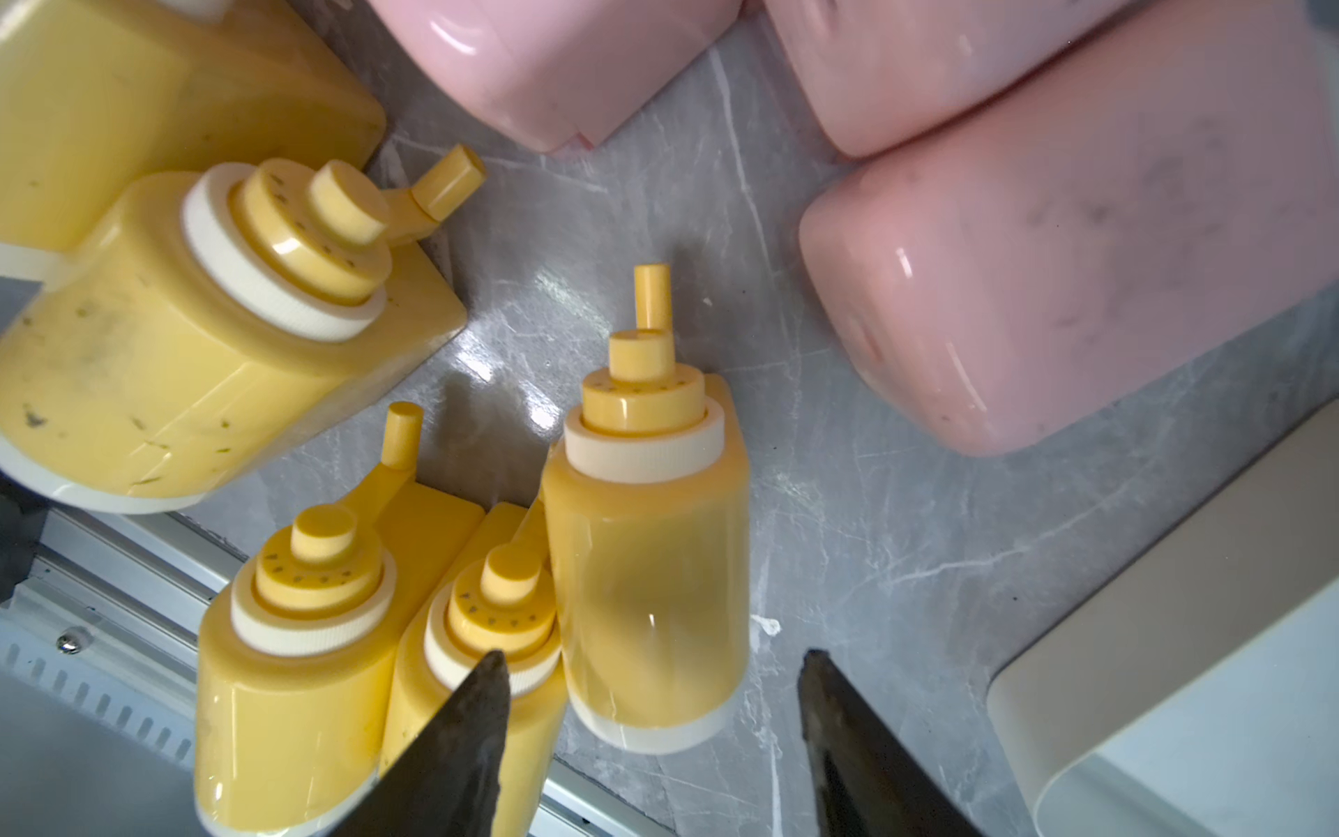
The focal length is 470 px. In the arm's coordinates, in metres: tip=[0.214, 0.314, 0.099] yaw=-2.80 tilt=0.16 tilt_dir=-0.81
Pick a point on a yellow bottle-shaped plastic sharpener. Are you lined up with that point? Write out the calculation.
Yellow bottle-shaped plastic sharpener: pixel (644, 492)
Going straight down, the gripper lands at: (659, 664)
Gap right in the picture ~ -0.003 m
Gap up in the picture ~ 0.033 m
Picture right, in the arm's axes = (cos(yaw), sin(yaw)) = (cos(-2.80), sin(-2.80)) = (-0.942, -0.335)
Picture up, in the arm's axes = (-sin(yaw), cos(yaw)) = (0.335, -0.942)
Move = gap right * picture right + gap up * picture up = -0.003 * (-0.942, -0.335) + 0.033 * (0.335, -0.942) = (0.014, -0.030) m
Goal = tip + move = (0.214, 0.314) + (0.014, -0.030) = (0.228, 0.284) m
Length of the move = sqrt(0.014**2 + (-0.030)**2) = 0.033 m
Lined up (within 0.02 m)? 0.033 >= 0.02, so no
